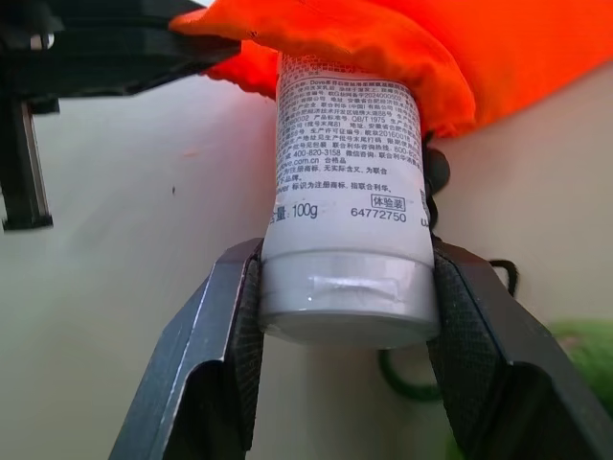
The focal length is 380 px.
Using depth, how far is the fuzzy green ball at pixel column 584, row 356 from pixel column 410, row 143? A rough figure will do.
0.06 metres or so.
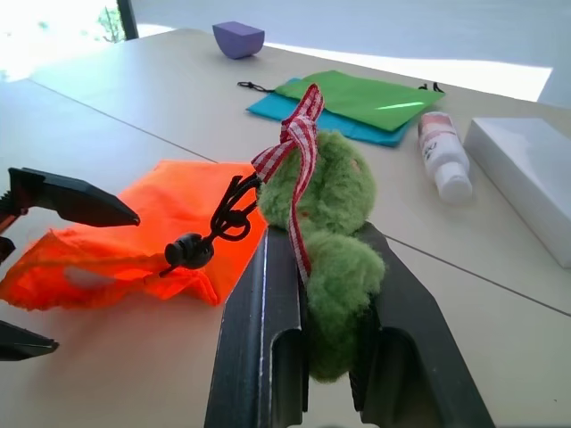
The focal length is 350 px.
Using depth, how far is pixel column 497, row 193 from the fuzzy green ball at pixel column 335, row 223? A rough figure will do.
0.32 metres or so.
